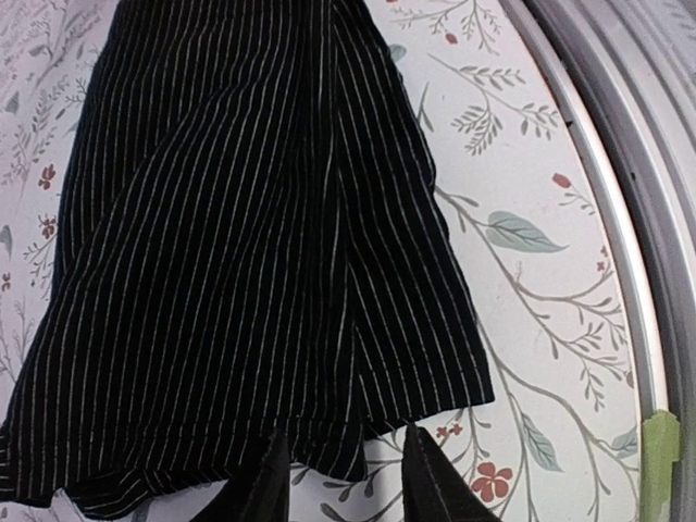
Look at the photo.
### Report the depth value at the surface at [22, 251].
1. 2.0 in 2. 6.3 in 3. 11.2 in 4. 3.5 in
2. 6.3 in

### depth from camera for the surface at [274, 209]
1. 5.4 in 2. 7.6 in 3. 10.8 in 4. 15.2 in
1. 5.4 in

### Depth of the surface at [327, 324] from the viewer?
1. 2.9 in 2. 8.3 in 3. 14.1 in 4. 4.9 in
4. 4.9 in

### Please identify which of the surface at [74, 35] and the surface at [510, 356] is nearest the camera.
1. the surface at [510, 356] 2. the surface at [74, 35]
1. the surface at [510, 356]

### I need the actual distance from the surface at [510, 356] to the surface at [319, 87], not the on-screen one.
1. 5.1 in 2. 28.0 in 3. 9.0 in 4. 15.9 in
1. 5.1 in

